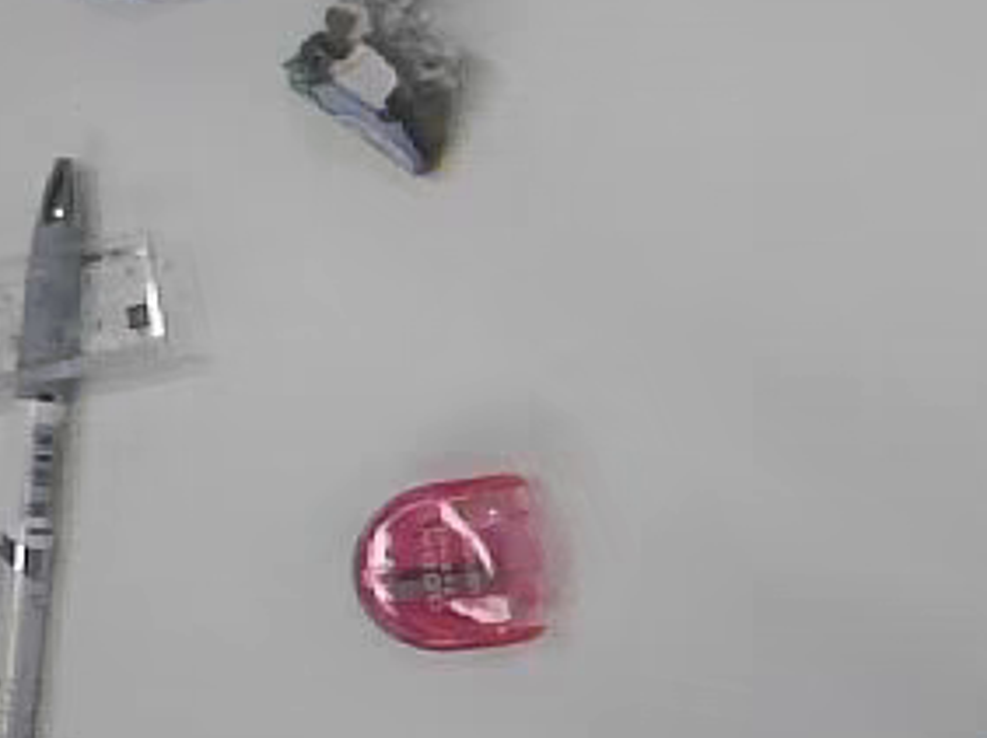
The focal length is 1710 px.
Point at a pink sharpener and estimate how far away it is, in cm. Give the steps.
Pixel: (453, 561)
Edges: (358, 561), (547, 561)
Span in pixels = 547 − 358 = 189 px
Real span ≈ 4.0 cm
Distance = focal length × real span / span in pixels = 1710 × 4.0 / 189 = 36.2 cm
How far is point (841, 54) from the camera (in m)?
0.367
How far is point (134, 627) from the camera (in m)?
0.396
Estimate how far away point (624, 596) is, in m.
0.375
